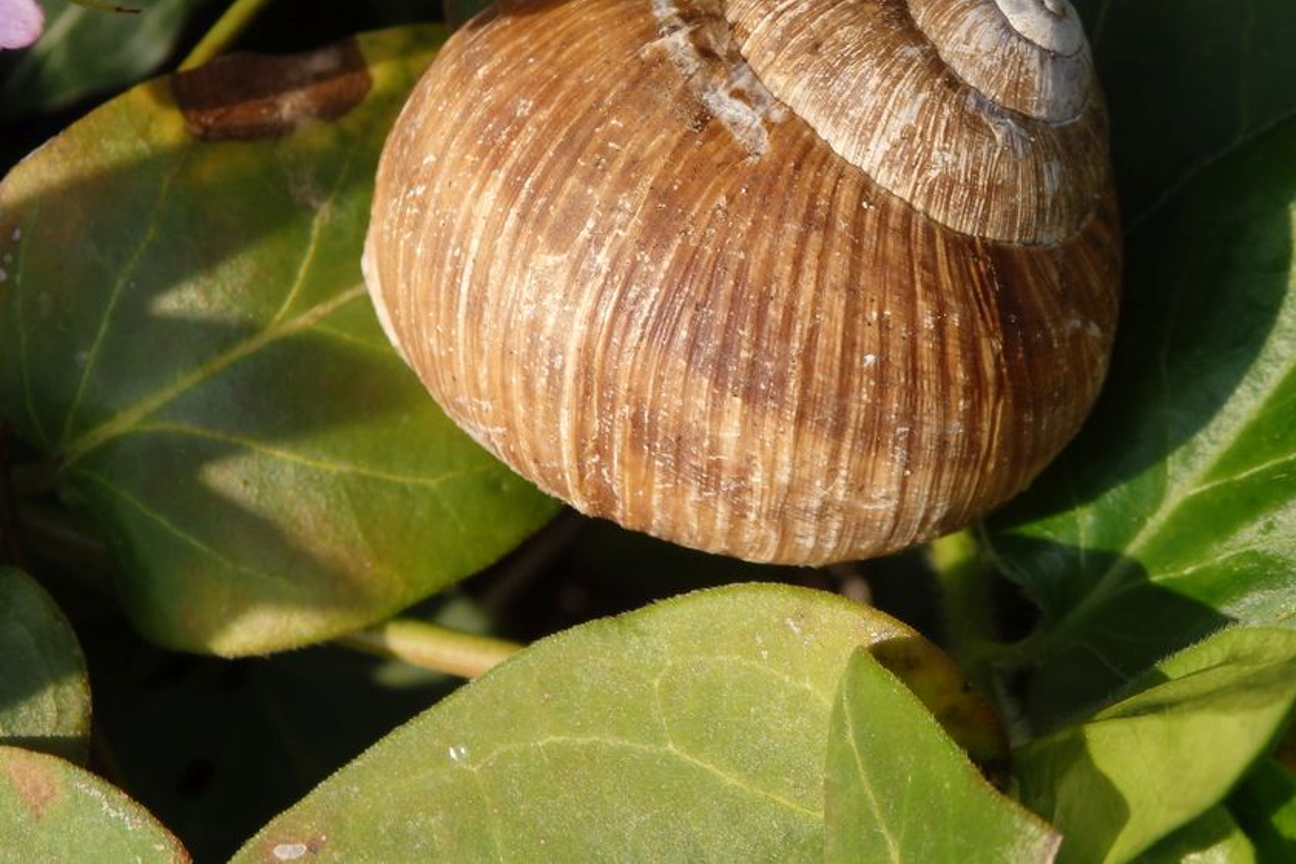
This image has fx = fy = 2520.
Query: The spot at pixel 664,295 and the spot at pixel 1207,107: which of them is farther from the lens?
Result: the spot at pixel 1207,107
Query: What depth would a depth sensor at the camera report for the plant stem at 431,647?
Result: 139mm
Query: How far does the camera sit from the spot at pixel 716,340?
Result: 120mm
Query: The snail shell is how far from the camera?
Result: 120mm
Query: Please verify whether the lens is less than 60mm from the spot at pixel 793,497.
Result: no
Query: how far the spot at pixel 664,295 from the plant stem at 431,647
Result: 31mm
Query: So how far is the snail shell at 759,244 from the spot at pixel 1207,107?
Result: 34mm
